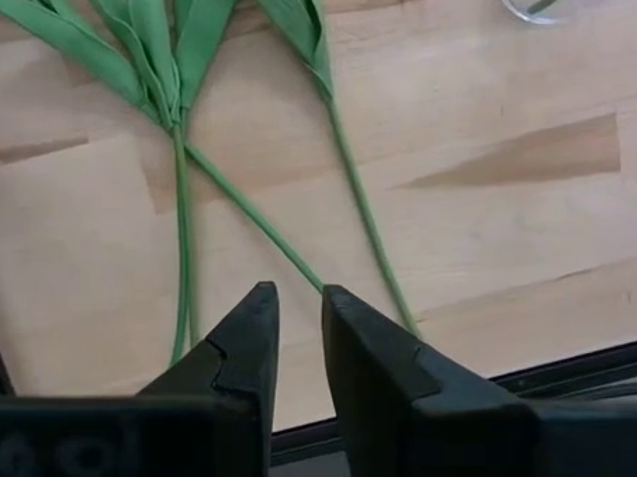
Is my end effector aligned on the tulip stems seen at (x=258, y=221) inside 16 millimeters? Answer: No
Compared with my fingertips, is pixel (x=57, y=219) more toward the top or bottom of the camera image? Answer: Top
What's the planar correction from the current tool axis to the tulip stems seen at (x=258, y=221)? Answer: 1.3 centimeters to the left and 2.4 centimeters down
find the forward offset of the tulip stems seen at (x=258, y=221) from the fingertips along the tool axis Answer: Roughly 13.0 centimeters
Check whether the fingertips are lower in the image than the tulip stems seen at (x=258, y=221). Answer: Yes
